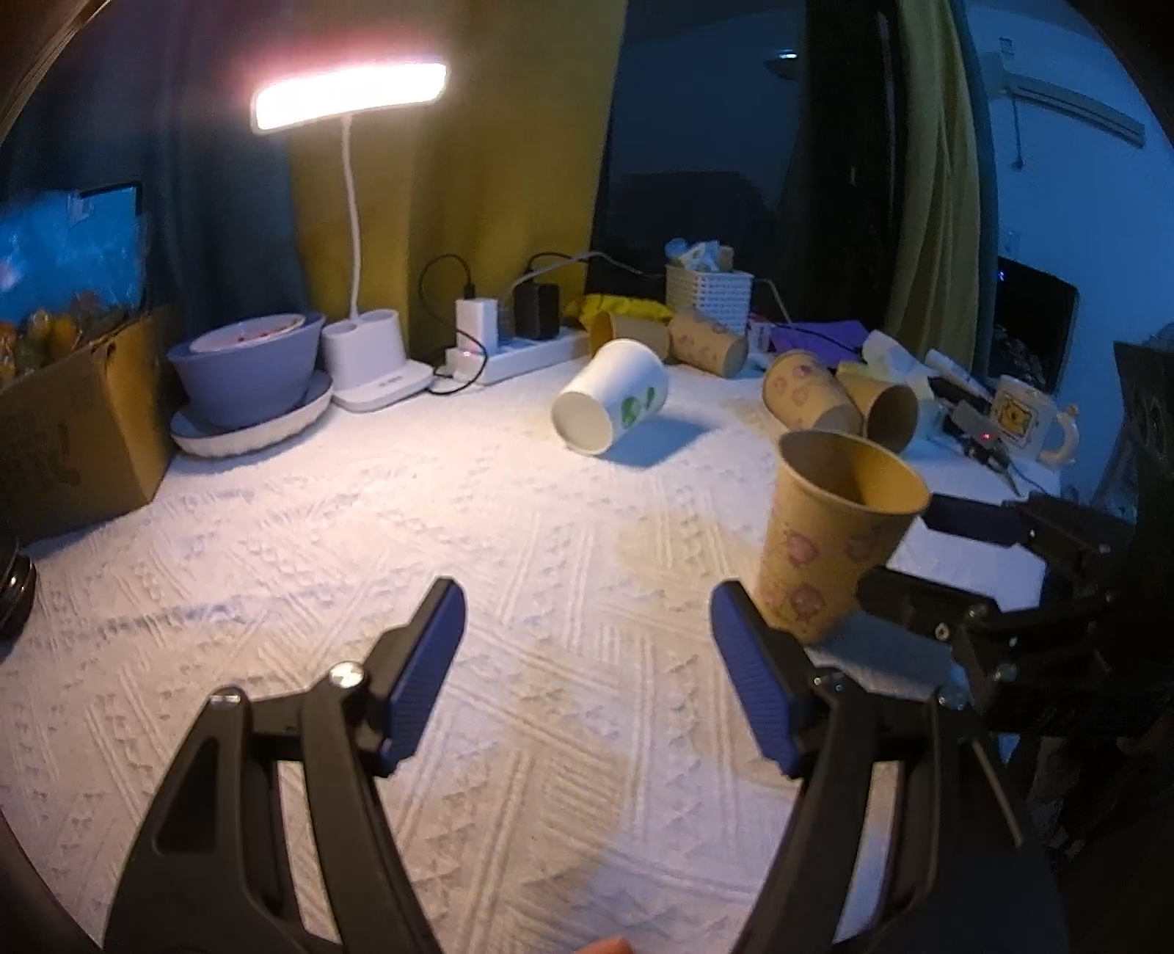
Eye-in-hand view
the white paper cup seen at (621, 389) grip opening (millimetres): 56
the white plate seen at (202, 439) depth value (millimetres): 271
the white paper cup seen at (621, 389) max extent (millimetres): 101
